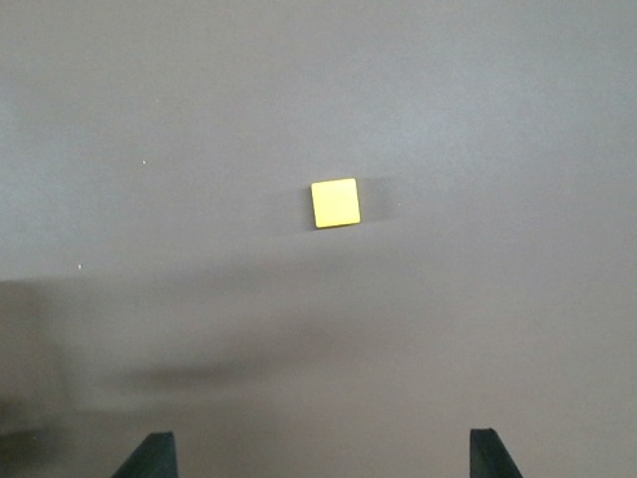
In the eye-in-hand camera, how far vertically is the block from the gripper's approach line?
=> up: 7.4 cm
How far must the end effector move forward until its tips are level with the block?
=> 42.0 cm
